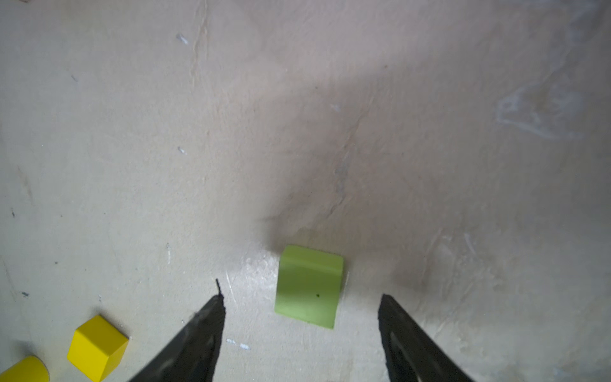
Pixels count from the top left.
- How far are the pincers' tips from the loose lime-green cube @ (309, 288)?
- 0.4 in
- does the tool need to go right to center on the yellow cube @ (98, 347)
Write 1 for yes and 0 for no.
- 0
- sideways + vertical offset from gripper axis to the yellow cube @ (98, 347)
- left: 5.4 in and down: 2.7 in
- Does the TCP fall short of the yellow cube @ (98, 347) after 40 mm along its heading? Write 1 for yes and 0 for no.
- 0
